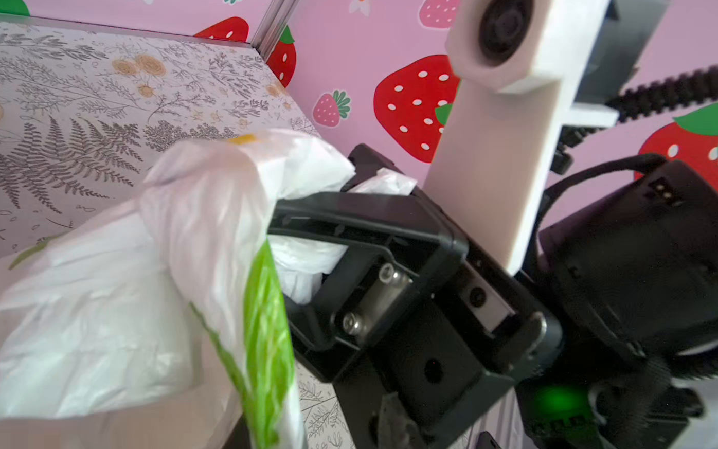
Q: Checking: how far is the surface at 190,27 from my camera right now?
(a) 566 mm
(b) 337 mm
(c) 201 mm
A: a
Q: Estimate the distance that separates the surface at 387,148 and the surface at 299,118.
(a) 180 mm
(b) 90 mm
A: a
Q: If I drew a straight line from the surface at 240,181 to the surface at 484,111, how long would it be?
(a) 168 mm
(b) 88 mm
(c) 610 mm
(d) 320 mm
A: b
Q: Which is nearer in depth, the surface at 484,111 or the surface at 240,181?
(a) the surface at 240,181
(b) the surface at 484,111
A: a
